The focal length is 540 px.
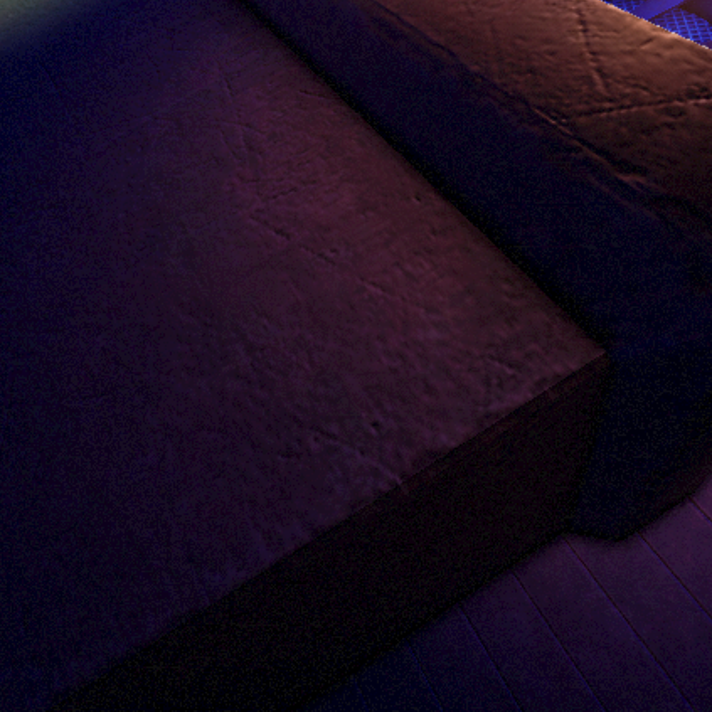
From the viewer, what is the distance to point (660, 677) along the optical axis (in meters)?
3.93

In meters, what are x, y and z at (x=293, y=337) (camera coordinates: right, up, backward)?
(-0.28, 0.09, -2.39)

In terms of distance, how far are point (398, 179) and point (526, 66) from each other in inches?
29.9

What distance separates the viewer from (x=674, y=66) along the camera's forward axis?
6.78 ft

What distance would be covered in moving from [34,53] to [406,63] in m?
3.89

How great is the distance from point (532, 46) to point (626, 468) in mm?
2163

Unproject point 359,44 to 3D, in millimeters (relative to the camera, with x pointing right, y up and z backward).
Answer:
(15, 1765, -2952)

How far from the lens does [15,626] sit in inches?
81.6

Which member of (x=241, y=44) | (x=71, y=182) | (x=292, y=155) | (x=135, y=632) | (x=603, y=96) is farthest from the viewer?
(x=241, y=44)

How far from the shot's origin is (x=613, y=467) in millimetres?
2948

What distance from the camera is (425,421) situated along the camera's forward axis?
2.04 m

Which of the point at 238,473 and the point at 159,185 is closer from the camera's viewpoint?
the point at 238,473

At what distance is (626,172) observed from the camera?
1.88 meters

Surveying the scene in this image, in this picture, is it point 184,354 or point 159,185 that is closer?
point 184,354

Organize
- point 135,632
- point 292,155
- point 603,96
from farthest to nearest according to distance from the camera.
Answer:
1. point 292,155
2. point 603,96
3. point 135,632

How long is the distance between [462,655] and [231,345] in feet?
10.8

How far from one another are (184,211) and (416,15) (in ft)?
5.32

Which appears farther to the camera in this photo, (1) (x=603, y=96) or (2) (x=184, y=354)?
(2) (x=184, y=354)

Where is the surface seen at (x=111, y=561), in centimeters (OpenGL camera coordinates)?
(-94, -78, -210)

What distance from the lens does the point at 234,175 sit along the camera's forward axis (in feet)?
10.0

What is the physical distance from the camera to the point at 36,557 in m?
2.19

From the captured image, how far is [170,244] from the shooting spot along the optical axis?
9.53 ft

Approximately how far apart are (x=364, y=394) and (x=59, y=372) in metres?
1.58
